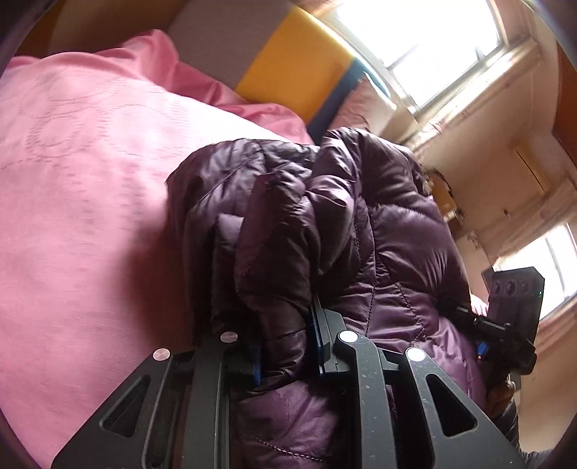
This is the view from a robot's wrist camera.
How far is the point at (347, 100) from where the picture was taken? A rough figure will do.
It's about 84 cm away.

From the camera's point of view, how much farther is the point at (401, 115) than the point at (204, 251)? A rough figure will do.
I'd say 121 cm.

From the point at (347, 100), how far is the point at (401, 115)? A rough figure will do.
Best guess: 81 cm.

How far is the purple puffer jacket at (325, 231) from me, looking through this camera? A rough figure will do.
Depth: 9 cm.

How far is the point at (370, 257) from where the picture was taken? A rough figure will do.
It's about 13 cm away.

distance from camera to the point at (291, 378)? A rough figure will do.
8 cm from the camera.

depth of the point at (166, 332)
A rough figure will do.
Looks like 11 cm.

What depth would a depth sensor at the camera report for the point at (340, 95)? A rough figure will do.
84 cm, roughly.

